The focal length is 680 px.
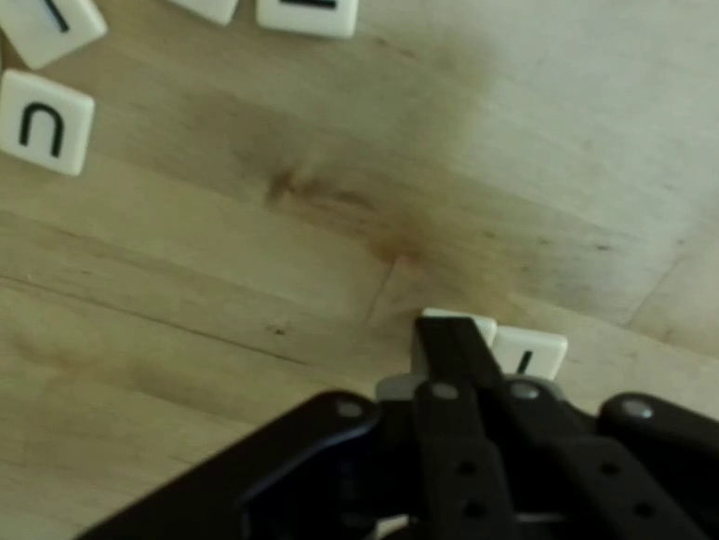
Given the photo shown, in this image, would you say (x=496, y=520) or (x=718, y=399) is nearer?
(x=496, y=520)

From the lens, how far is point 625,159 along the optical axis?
0.150 metres

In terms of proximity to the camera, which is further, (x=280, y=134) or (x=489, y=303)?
(x=489, y=303)

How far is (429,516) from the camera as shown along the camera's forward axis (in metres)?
0.086

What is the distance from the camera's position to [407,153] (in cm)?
15.0

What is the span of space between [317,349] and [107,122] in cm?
7.7

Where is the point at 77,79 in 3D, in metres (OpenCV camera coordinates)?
(-0.059, -0.040, 0.142)

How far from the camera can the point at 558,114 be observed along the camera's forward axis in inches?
5.70

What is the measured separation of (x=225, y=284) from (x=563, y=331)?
0.282 feet

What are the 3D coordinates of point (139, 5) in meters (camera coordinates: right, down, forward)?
(-0.043, -0.052, 0.134)

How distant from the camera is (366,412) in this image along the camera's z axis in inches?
4.67

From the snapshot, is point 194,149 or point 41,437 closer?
point 194,149

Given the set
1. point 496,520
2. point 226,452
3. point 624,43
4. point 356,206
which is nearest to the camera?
point 496,520

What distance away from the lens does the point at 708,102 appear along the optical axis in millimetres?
143

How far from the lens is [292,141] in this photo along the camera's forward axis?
14.9 cm

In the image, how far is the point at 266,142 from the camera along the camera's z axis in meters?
0.149

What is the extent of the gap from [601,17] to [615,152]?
0.093ft

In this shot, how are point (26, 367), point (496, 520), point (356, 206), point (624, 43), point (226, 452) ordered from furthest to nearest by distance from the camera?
point (26, 367) > point (356, 206) > point (624, 43) > point (226, 452) > point (496, 520)

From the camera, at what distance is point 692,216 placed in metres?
0.157

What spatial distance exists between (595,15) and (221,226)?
0.090 meters

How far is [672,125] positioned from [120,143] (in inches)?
4.62

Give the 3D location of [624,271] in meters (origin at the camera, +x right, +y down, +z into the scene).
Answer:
(0.062, 0.000, 0.165)

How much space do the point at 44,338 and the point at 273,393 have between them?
0.211 ft
